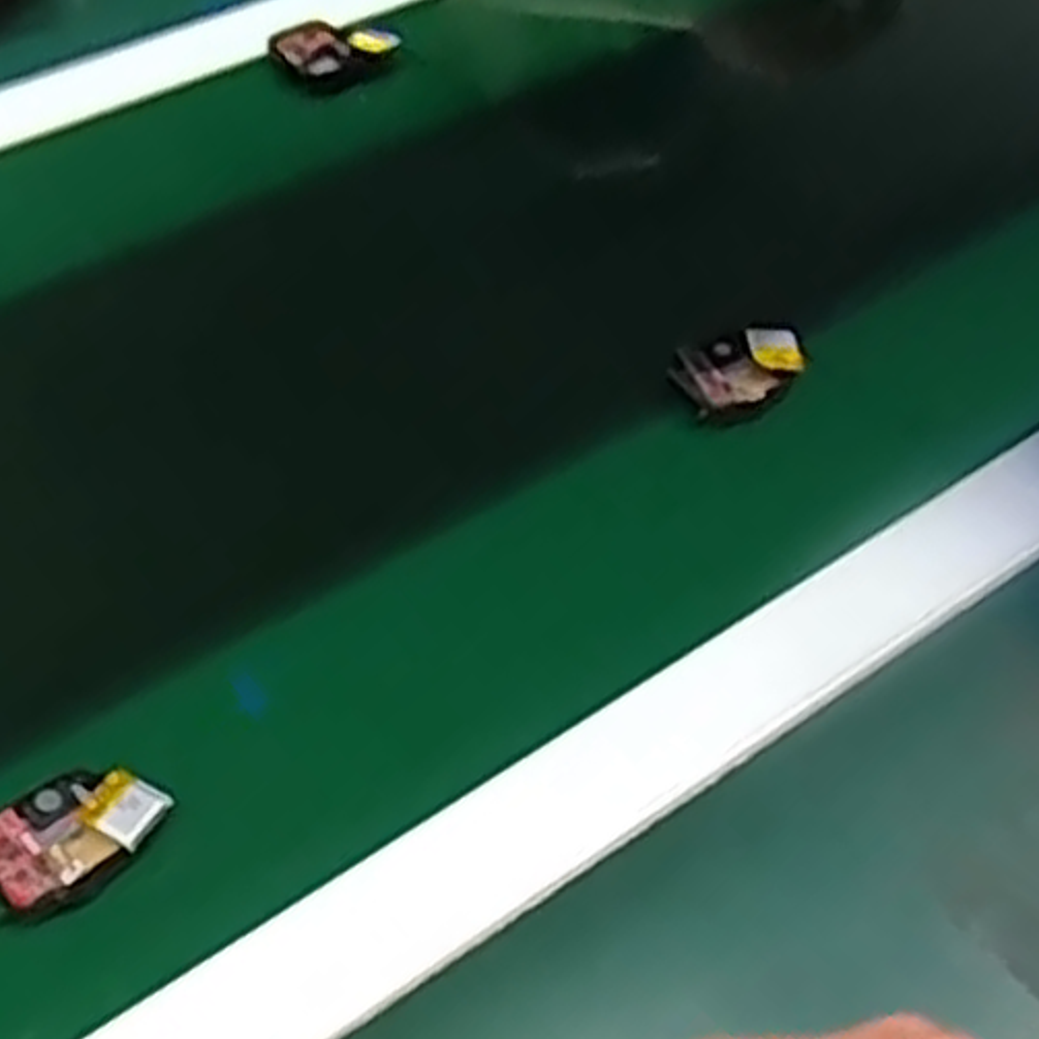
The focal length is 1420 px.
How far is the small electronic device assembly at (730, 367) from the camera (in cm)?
56.0
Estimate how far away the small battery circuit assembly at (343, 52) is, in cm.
70.2
